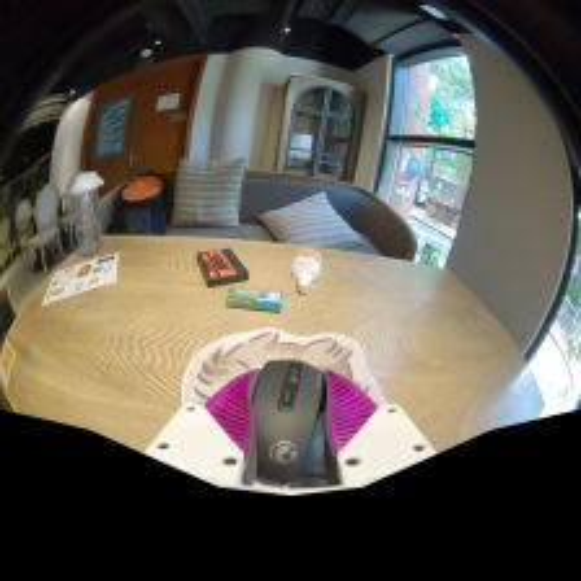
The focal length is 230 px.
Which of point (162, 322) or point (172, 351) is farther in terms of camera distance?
point (162, 322)

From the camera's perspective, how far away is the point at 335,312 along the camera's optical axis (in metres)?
0.373

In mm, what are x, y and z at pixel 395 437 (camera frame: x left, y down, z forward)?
(-45, 63, 74)

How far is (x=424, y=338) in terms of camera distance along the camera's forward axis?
0.338 m

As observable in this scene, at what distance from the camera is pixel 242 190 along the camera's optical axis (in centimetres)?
128.7

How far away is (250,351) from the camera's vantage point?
277 millimetres

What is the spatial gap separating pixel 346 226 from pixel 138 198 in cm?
122.2

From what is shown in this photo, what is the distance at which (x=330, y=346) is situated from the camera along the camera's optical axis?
304 mm

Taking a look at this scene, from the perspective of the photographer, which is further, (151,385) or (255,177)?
(255,177)

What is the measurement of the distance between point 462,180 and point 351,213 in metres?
0.842

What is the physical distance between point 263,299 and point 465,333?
0.413 meters

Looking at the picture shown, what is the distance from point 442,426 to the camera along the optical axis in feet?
0.631

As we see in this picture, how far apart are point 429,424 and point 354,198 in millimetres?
1475

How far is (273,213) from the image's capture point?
1306mm

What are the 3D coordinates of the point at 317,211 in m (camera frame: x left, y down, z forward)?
(-0.159, -0.465, 1.290)

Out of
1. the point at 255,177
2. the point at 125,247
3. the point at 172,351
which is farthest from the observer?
the point at 255,177

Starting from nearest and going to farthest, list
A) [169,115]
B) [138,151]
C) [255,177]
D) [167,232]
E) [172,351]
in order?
[172,351], [167,232], [255,177], [169,115], [138,151]

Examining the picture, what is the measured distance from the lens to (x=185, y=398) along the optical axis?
20.3 centimetres

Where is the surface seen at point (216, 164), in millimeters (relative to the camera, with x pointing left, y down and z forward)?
(451, -757, 1173)

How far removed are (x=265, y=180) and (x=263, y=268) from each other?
104.5 centimetres

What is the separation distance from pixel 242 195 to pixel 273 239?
1.249 feet

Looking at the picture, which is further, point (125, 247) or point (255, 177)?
point (255, 177)

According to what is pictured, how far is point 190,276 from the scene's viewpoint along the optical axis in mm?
402
